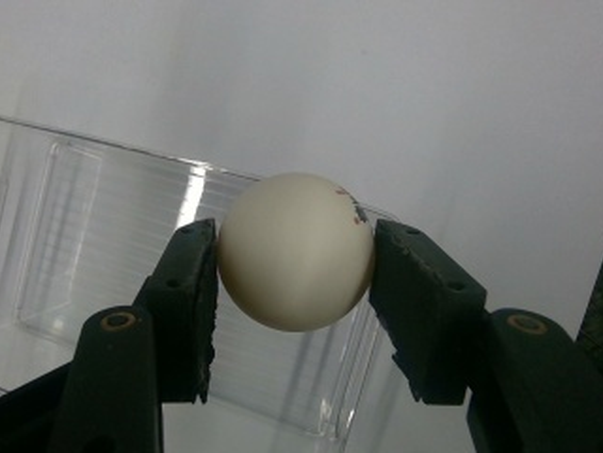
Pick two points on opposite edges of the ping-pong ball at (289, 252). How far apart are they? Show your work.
True span ≈ 3.4 cm
Endpoints: (217, 252), (372, 252)
Span in the image = 372 - 217 = 155 px
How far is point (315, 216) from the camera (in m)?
0.083
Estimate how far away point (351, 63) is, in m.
0.276
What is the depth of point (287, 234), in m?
0.081
